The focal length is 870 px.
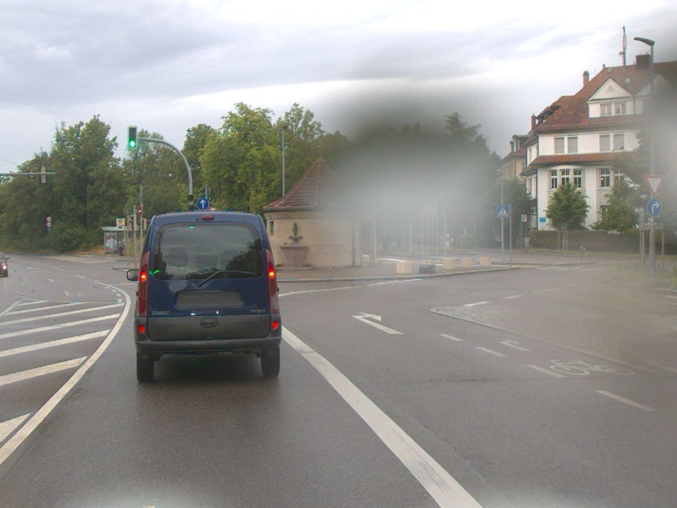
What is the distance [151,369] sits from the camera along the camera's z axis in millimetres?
9124

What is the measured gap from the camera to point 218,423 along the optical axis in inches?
290

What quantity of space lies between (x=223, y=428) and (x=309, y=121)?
220 ft

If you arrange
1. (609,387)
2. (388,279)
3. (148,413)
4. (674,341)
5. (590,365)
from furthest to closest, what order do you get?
1. (388,279)
2. (674,341)
3. (590,365)
4. (609,387)
5. (148,413)

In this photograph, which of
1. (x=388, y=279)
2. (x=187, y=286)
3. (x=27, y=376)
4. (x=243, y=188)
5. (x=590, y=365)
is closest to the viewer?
(x=187, y=286)

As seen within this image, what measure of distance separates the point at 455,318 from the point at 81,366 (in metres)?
9.10

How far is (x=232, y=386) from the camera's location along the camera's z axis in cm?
927

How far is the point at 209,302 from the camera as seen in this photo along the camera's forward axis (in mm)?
8929

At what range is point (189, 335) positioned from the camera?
29.2ft

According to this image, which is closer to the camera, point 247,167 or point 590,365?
point 590,365

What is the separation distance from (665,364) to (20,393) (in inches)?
298

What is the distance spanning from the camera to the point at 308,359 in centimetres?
1121

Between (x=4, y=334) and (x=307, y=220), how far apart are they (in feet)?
76.3

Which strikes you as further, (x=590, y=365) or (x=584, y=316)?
(x=584, y=316)

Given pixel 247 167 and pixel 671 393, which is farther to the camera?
pixel 247 167

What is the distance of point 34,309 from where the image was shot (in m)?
22.9

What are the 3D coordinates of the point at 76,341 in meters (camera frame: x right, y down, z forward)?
(-4.37, 1.38, 14.46)

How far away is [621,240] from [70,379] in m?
72.5

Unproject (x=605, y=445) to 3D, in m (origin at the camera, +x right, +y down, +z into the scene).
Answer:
(2.06, 1.41, 6.83)

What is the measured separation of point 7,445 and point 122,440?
2.07 meters

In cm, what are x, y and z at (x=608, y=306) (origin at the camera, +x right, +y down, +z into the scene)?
(685, 127, 2238)

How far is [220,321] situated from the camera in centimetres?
900

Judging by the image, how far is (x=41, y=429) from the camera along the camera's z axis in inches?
284
